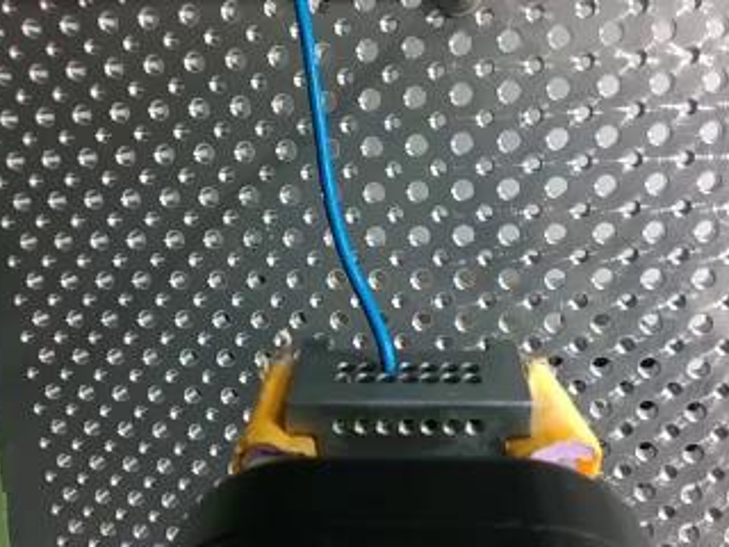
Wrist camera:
depth of the black connector at pixel column 408, row 397	120 mm
camera-to-surface at column 695, row 511 distance	307 mm
real distance the surface at column 329, row 256 to the surface at column 543, row 126	112 mm
range offset the surface at column 7, row 509 behind the surface at column 543, row 126	112 mm
sensor-to-surface at column 689, row 347 distance	292 mm
the black connector at pixel column 408, row 397–the surface at column 716, row 263 distance	216 mm
